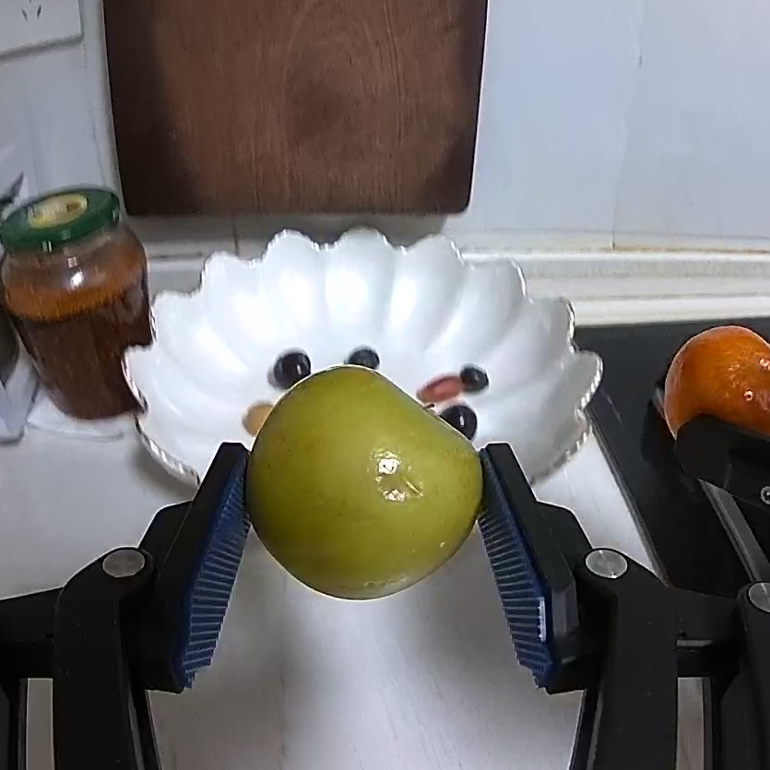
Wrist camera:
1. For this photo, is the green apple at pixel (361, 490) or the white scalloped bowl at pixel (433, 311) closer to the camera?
It's the green apple.
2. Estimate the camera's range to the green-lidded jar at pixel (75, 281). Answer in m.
0.307 metres or so.
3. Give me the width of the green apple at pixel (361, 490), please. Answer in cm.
4.3 centimetres
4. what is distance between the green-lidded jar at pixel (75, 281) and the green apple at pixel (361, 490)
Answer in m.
Just about 0.278 metres.
